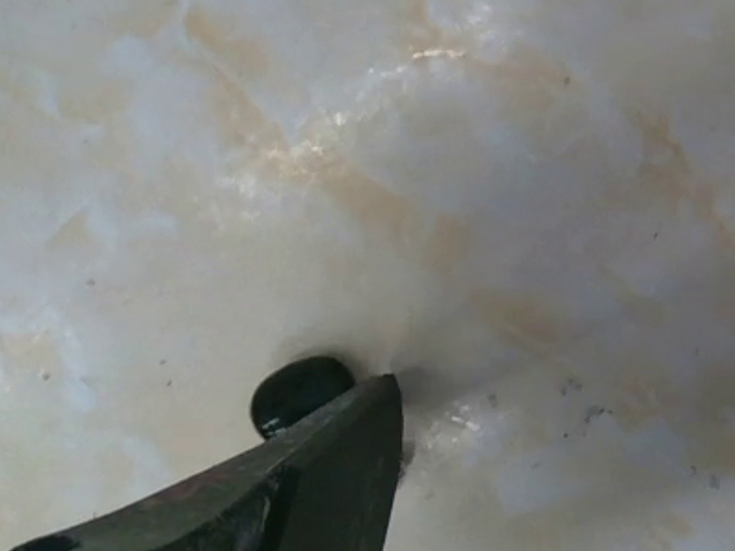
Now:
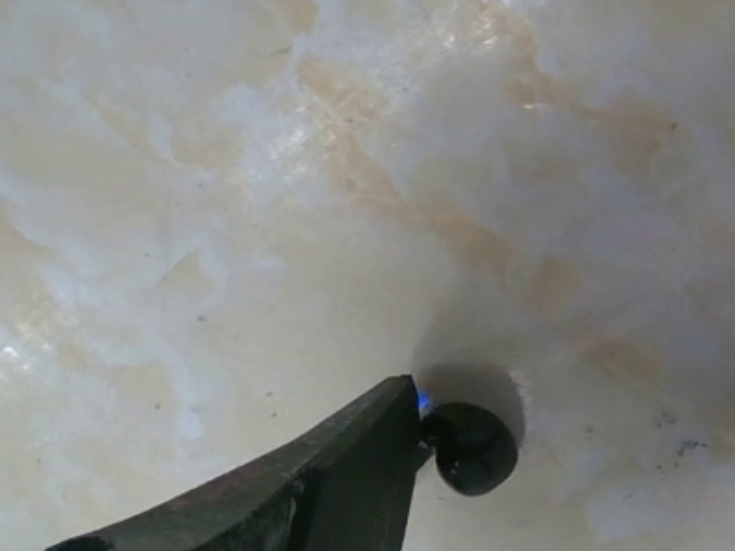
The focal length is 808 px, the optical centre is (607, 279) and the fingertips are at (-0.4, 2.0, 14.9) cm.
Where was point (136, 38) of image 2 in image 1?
out of view
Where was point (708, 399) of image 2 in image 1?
[612, 363]
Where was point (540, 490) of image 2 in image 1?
[445, 461]
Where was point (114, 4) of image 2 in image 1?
out of view
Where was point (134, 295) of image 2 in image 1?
[20, 257]
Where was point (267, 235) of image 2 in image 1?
[157, 193]
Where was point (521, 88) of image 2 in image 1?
[413, 40]
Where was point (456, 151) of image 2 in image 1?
[349, 105]
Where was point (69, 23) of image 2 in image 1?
out of view
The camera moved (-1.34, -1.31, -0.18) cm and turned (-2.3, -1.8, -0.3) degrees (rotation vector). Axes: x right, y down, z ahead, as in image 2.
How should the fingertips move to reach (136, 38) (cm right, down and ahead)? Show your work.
Same point in image 1: out of view, so can't triangulate
Estimated depth ≈ 13.2 cm
Right of the camera = (x - centre x) · depth / focal length = (136 - 607) · 13.2 / 808 = -7.7 cm
Down from the camera = (y - centre y) · depth / focal length = (38 - 279) · 13.2 / 808 = -3.9 cm
Offset = (right, down, depth) - fingertips = (-7.7, -3.9, 13.2) - (-0.4, 2.0, 14.9) = (-7.3, -5.9, -1.7) cm
If I closed now, would that point be between the fingertips? no
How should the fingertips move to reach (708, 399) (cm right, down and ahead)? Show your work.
Same point in image 1: (612, 363)
Lens distortion: small
Corrected for the turn = (612, 363) rotated by (2.3, 1.8, 0.3) degrees = (637, 330)
Parallax in x = 637 - 708 = -71 px
Pixels from centre = 637 - 607 = 30 px
Depth = (focal length · move right - pixels from centre · move ahead) / parallax = (808 · (-1.34) - 30 · (-0.18)) / (-71) = (-1082.72 - (-5.4)) / (-71) = -1077.32 / (-71) = 15.2 cm
Right of the camera = (x - centre x) · depth / focal length = (708 - 607) · 15.2 / 808 = 1.9 cm
Down from the camera = (y - centre y) · depth / focal length = (399 - 279) · 15.2 / 808 = 2.3 cm
Offset = (right, down, depth) - fingertips = (1.9, 2.3, 15.2) - (-0.4, 2.0, 14.9) = (2.3, 0.3, 0.3) cm
If I closed now, would that point be between the fingertips? maybe
